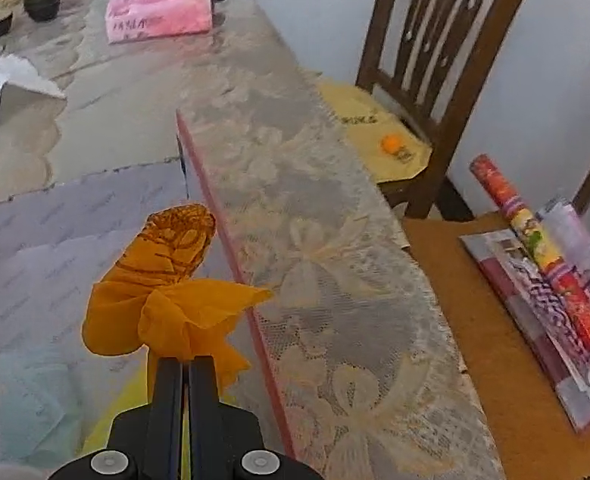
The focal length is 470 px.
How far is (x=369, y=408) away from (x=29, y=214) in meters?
0.244

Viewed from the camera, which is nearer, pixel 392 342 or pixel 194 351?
pixel 194 351

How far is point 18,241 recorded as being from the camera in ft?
0.915

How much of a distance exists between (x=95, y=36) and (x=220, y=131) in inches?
11.89

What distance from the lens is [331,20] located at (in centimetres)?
128.0

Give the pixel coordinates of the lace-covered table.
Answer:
(128,105)

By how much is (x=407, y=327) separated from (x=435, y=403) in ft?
0.176

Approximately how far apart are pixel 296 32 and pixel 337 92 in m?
0.333

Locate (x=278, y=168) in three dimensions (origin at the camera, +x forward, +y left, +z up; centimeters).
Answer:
(38.2, 1.3, 5.8)

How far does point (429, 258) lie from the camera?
2.325 feet

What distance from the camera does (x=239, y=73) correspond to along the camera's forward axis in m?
0.491

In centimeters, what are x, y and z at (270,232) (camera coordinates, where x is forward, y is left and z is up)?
(33.1, 1.8, 0.5)

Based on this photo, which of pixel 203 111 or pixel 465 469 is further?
pixel 203 111

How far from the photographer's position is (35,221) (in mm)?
275

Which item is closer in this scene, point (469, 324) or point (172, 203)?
point (172, 203)

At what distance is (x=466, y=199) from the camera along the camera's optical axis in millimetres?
1318

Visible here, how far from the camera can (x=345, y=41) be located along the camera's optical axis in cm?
134.3

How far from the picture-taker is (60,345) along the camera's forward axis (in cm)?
24.2
